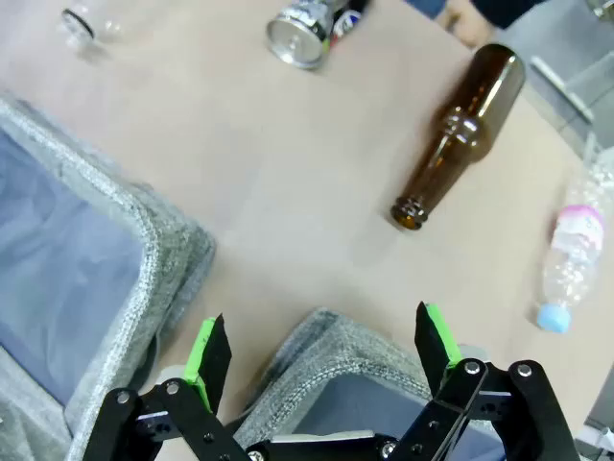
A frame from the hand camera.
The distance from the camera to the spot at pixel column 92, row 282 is 23.2 cm.
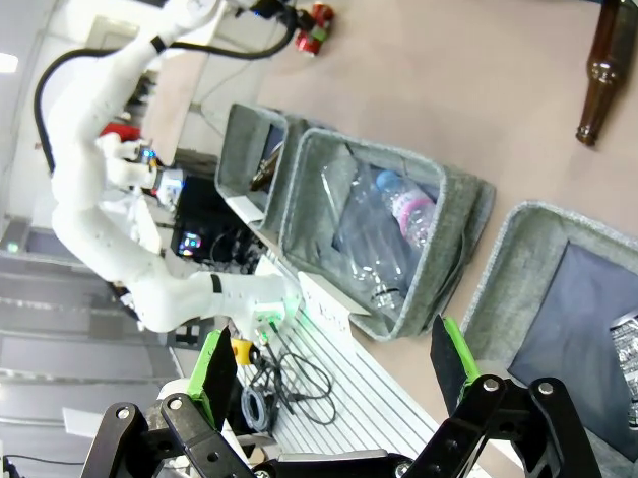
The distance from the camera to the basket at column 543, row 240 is 33.8 cm.
